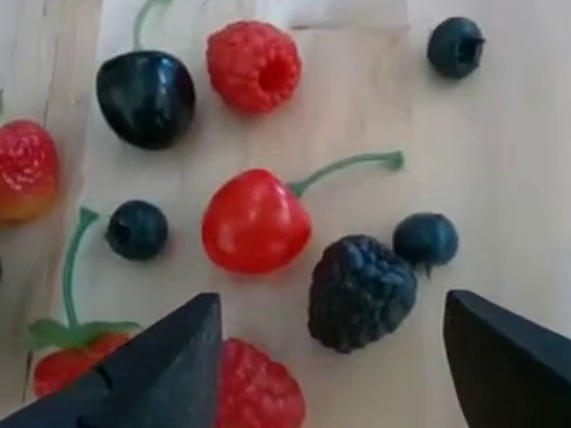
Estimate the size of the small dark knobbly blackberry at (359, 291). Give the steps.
Actual size ≈ 2.7 cm
Edge pixels: (324, 345), (389, 247)
Size in the image = √((389 - 324)² + (345 - 247)²) = 118 px
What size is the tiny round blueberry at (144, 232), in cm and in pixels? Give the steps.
Actual size ≈ 1.5 cm
Edge pixels: (109, 221), (166, 240)
Size in the image = √((166 - 109)² + (240 - 221)²) = 60 px
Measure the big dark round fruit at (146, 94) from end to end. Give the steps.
Actual size ≈ 2.4 cm
Edge pixels: (146, 50), (146, 148)
Size in the image = 148 - 50 = 98 px
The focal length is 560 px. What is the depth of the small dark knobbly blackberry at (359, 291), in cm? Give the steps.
Distance = focal length × actual size / size in the image = 560 × 2.7 / 118 = 12.8 cm
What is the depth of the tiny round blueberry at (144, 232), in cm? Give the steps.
Distance = focal length × actual size / size in the image = 560 × 1.5 / 60 = 14.0 cm
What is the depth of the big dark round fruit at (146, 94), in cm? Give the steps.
Distance = focal length × actual size / size in the image = 560 × 2.4 / 98 = 13.7 cm
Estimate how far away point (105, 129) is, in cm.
15.5
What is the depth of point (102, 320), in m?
0.14
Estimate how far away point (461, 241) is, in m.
0.14
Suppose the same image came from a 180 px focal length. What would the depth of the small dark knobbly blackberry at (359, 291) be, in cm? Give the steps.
Distance = focal length × actual size / size in the image = 180 × 2.7 / 118 = 4.1 cm
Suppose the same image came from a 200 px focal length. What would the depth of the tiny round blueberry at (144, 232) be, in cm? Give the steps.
Distance = focal length × actual size / size in the image = 200 × 1.5 / 60 = 5.0 cm
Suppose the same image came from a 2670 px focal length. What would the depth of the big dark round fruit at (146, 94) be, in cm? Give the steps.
Distance = focal length × actual size / size in the image = 2670 × 2.4 / 98 = 65.4 cm
